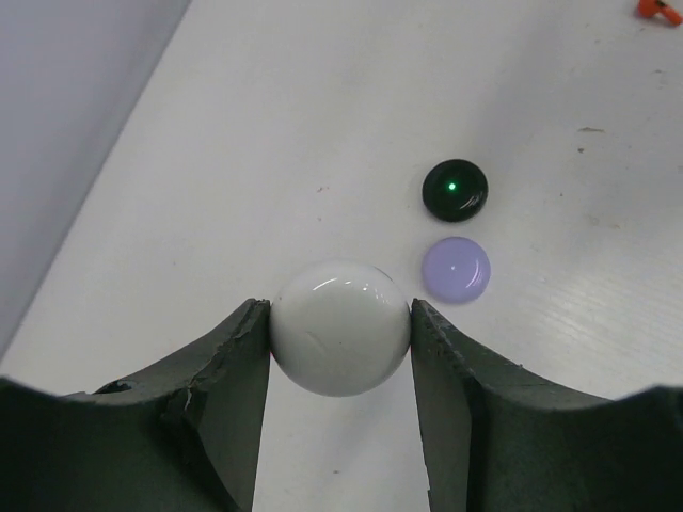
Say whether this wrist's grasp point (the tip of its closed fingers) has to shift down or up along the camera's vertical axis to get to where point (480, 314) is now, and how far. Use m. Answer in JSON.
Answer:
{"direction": "down", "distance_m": 0.022}

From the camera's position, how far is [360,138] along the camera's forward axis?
37.4 centimetres

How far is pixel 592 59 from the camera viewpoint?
0.309 metres

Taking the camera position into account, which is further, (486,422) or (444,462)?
(444,462)

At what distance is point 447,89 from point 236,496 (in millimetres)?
340

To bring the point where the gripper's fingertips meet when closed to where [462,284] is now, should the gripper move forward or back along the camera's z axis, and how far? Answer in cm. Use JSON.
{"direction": "forward", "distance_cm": 14.9}

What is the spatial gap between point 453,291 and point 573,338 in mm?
85

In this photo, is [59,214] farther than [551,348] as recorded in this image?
Yes

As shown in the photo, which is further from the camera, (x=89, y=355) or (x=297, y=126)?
(x=89, y=355)

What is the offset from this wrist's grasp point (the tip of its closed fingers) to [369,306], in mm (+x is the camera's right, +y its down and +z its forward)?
(9, -3, -18)

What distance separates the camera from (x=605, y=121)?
0.298 meters

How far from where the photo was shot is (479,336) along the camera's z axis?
0.304 meters

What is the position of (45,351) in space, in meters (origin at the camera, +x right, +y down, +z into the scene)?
(-0.349, 0.108, 0.487)

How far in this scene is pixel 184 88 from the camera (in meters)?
0.476

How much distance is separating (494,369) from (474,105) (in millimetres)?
303

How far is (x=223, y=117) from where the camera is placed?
443mm

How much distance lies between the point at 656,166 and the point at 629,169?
0.016 m

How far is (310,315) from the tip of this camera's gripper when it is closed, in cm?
2.1

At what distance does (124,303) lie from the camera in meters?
0.450

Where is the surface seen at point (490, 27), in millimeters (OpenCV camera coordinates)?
(124, -194, 345)

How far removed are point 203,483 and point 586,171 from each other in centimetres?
31.4

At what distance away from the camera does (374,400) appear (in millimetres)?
325

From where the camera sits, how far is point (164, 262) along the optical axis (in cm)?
43.7

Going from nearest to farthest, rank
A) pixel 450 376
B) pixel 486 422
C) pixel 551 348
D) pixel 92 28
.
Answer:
1. pixel 486 422
2. pixel 450 376
3. pixel 551 348
4. pixel 92 28

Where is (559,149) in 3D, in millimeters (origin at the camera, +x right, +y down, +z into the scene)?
(161, -81, 306)

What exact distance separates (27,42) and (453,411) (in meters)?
0.526

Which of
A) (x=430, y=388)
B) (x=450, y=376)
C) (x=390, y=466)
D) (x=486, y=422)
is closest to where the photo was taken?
(x=486, y=422)
